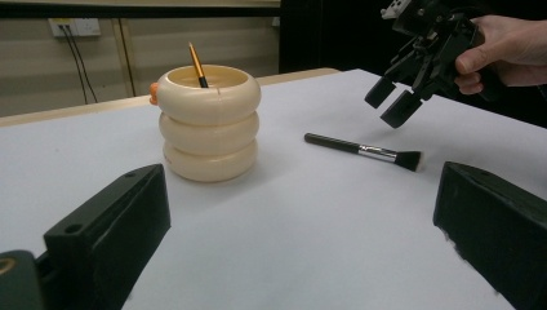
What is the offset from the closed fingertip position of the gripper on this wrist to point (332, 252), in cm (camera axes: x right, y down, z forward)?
(3.8, 7.2, 11.4)

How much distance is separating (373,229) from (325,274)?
0.232ft

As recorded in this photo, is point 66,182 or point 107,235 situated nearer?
point 107,235

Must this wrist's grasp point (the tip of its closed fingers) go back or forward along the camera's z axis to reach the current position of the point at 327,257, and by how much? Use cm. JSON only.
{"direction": "forward", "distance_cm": 11.0}

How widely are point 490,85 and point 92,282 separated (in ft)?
1.287

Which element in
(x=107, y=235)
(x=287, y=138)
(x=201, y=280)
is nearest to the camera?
(x=107, y=235)

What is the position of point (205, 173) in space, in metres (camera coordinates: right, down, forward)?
(-0.067, 0.018, 0.277)

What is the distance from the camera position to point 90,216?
0.064 metres

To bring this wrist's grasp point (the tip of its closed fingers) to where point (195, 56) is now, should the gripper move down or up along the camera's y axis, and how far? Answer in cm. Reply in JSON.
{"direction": "up", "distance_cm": 11.3}

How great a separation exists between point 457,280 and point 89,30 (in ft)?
4.960

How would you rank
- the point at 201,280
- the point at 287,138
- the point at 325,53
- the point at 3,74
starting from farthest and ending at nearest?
the point at 325,53
the point at 3,74
the point at 287,138
the point at 201,280

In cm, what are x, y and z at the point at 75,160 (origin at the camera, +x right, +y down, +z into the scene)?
(-22.1, 0.6, 30.9)

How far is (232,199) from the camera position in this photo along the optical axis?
273 mm

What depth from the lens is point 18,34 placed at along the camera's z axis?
42.56 inches

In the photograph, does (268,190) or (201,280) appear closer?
(201,280)

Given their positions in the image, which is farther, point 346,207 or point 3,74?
point 3,74

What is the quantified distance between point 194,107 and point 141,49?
139.3cm

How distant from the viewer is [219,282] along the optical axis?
7.81 inches

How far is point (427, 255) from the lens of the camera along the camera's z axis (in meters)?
0.232

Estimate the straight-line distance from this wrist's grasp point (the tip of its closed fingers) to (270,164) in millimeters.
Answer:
216

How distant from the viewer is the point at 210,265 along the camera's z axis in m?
0.210

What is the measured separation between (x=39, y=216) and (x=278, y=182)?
0.217m

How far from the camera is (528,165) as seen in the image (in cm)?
36.4

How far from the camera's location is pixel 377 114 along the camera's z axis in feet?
1.569

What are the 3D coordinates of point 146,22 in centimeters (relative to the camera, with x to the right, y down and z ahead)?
(-62.5, -64.9, 136.3)

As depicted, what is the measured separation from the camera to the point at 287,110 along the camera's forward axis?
0.468 metres

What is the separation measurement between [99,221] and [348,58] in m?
1.473
